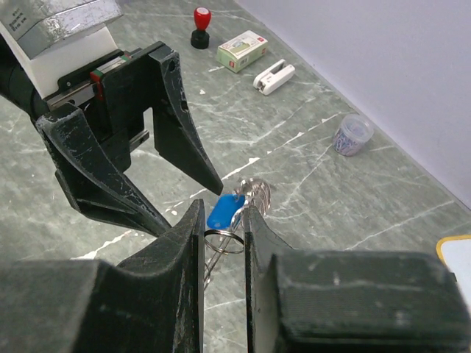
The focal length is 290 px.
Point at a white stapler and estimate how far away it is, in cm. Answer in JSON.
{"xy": [278, 73], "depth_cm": 60.0}
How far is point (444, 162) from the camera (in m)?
0.56
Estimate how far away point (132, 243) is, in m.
0.39
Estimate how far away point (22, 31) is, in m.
0.14
